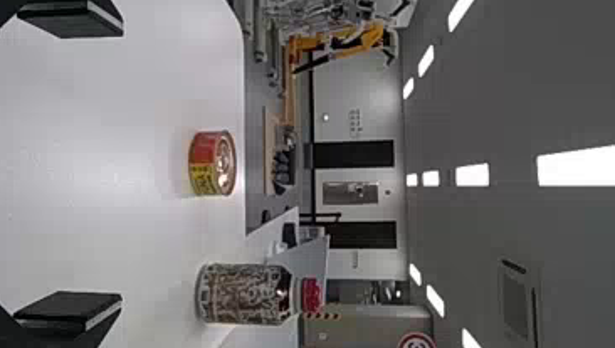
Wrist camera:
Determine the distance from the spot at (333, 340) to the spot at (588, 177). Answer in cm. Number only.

645.4

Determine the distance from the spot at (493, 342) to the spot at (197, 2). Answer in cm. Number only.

525.5

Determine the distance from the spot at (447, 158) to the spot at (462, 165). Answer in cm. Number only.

82.1

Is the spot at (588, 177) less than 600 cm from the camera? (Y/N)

Y

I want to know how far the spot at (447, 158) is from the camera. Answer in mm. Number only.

6442

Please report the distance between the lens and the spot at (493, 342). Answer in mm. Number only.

4526

